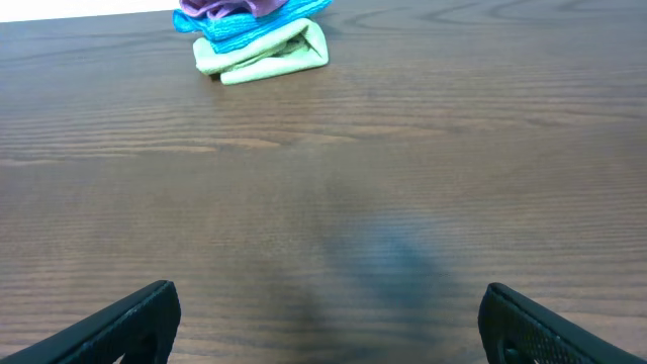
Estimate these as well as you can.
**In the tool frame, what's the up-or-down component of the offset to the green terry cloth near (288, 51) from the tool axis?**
4.1 centimetres up

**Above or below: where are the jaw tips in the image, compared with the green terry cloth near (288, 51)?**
below

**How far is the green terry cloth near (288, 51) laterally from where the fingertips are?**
4.4 centimetres left

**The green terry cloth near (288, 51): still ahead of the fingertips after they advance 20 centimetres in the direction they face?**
yes

